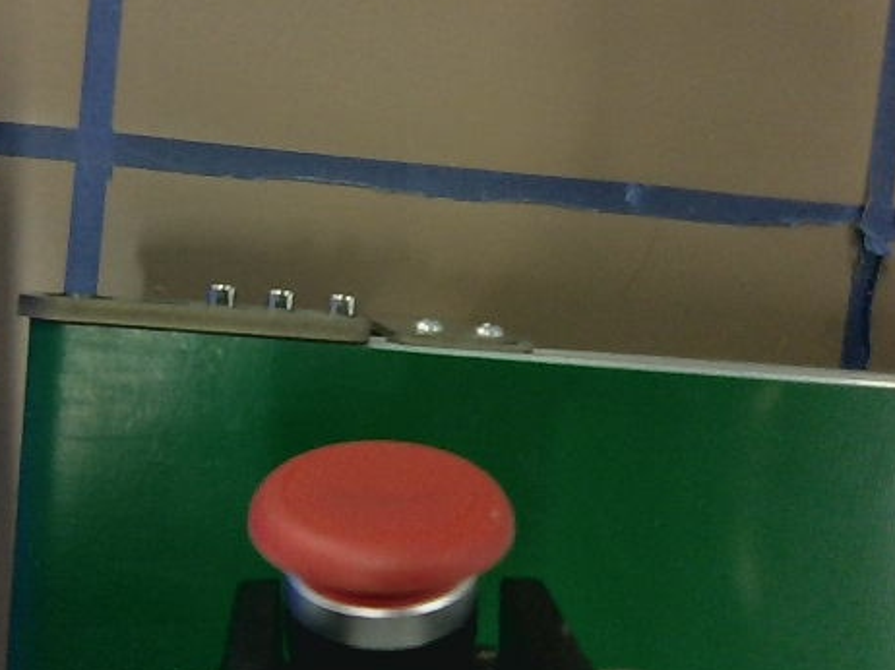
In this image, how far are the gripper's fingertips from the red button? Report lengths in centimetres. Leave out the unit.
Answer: 3.0
